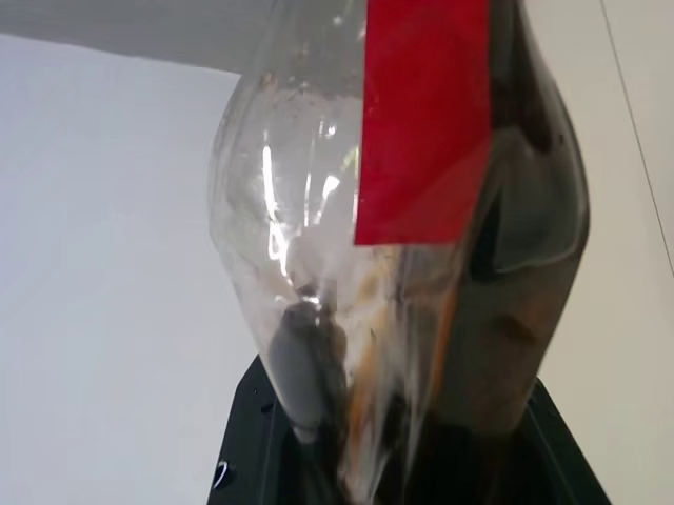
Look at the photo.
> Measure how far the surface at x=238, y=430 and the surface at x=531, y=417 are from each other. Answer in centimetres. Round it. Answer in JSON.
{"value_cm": 5}
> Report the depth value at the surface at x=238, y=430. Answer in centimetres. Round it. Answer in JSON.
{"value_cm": 7}
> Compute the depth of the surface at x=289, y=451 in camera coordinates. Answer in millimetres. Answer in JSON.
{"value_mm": 64}
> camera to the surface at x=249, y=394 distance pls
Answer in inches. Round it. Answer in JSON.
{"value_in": 3}
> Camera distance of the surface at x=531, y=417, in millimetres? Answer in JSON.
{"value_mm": 72}
